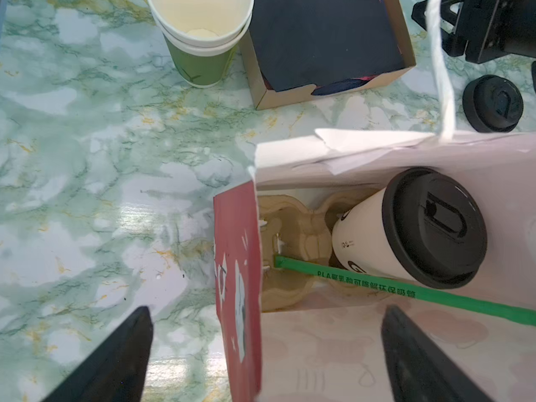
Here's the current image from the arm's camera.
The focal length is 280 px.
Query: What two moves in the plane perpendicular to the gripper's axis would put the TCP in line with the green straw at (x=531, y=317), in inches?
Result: Move 7.0in to the right and 3.3in down.
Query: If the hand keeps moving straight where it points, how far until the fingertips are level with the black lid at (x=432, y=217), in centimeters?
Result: Looks like 10.9cm.
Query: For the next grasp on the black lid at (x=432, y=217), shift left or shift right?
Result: Right, judging by the image.
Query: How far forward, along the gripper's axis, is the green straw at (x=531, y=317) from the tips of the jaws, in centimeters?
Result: Roughly 6.1cm.
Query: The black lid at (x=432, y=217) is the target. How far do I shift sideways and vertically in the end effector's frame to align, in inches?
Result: Move 5.0in to the right and 1.7in down.
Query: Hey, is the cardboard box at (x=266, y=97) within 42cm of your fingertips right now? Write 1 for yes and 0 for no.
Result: 1
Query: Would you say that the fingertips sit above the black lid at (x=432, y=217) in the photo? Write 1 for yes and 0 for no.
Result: 0.
